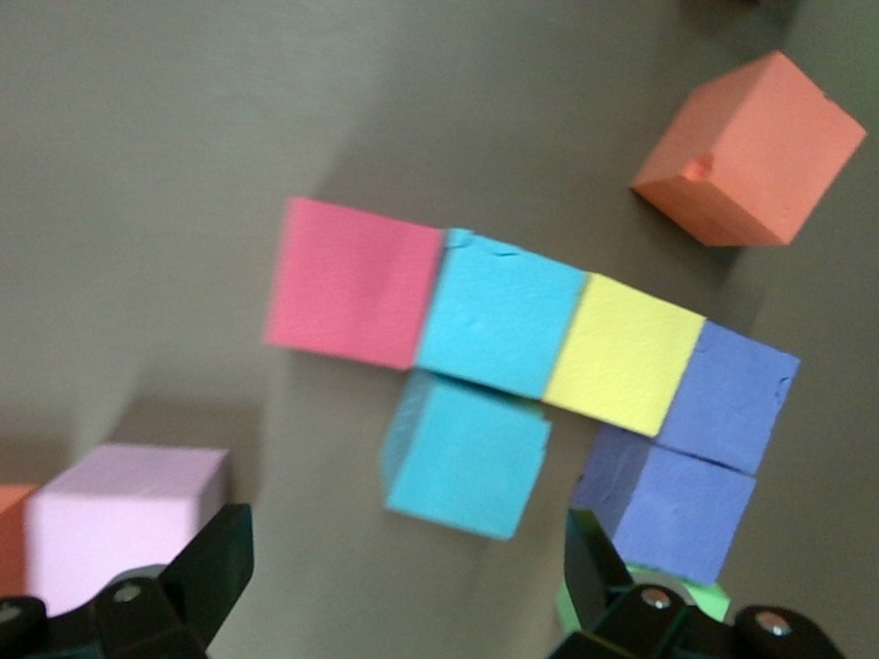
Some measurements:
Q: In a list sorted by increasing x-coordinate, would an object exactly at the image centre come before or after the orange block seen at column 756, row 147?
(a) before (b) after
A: a
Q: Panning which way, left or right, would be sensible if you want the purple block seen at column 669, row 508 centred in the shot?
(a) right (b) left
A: a
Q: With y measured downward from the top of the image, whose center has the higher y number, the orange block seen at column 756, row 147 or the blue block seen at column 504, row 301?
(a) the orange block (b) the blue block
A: b
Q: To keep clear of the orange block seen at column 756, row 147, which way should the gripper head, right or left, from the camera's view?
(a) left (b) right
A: a
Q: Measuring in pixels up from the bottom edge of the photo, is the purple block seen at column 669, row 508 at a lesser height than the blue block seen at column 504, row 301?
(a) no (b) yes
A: b
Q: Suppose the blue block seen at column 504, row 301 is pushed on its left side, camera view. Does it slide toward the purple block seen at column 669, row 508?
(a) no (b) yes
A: b
